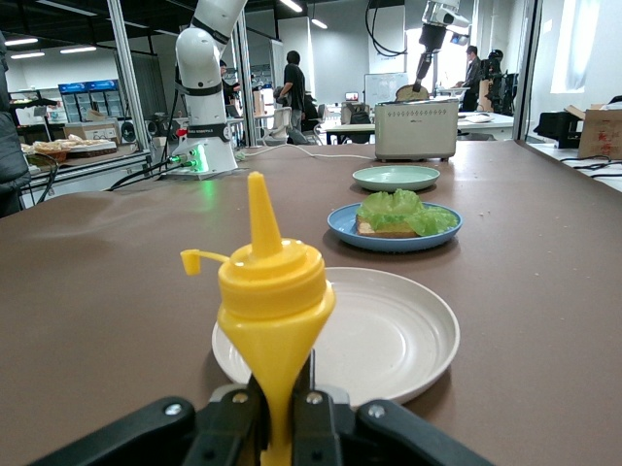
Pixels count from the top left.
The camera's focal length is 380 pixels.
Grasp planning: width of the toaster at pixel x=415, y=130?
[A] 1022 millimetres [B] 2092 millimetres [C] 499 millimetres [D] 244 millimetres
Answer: D
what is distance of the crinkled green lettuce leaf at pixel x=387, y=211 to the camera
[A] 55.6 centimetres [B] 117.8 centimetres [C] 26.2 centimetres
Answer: A
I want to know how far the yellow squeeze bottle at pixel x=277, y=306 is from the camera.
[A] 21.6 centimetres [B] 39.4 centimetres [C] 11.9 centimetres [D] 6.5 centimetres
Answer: C
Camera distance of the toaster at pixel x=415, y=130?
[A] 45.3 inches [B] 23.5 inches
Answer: A
